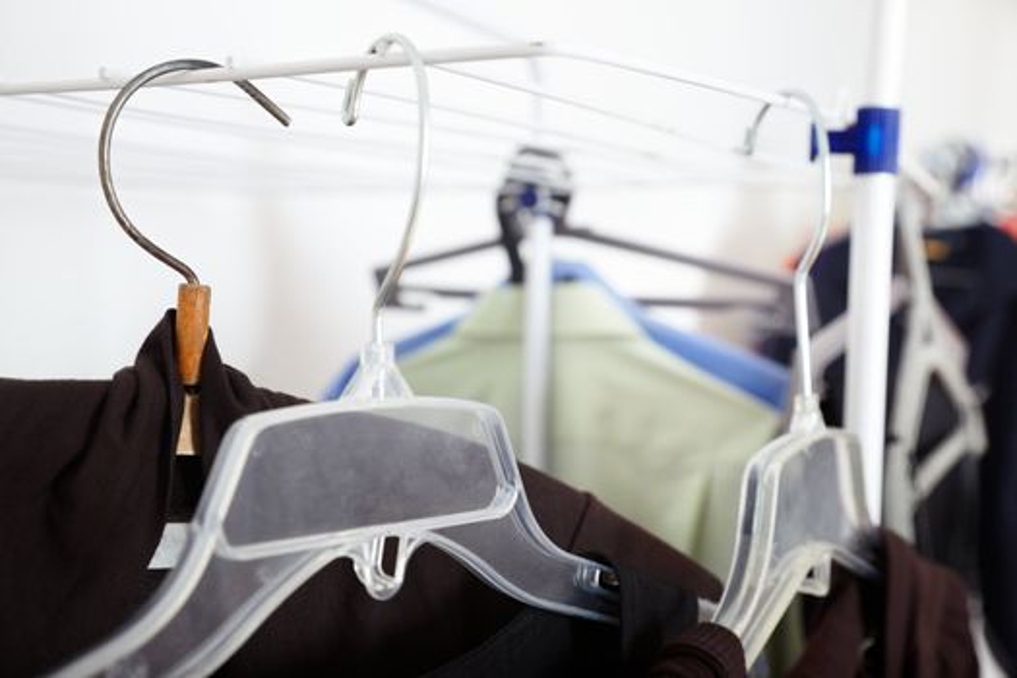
Need to know how much deeper the metal hanger hook seen at (814, 241) is than the surface at (363, 512). Give it in meters. A rough figure will do. -> 0.08
what depth is the white plastic hanger seen at (799, 483) at
Give it in meters. A rough figure will do. -> 0.54
Report the depth difference of the surface at (804, 454) with respect to the surface at (274, 458). Give it in meters. A rough figure will do. -> 0.11
Which is the more faraway one, the wooden hanger seen at (192, 287) or the surface at (225, 235)? -> surface at (225, 235)
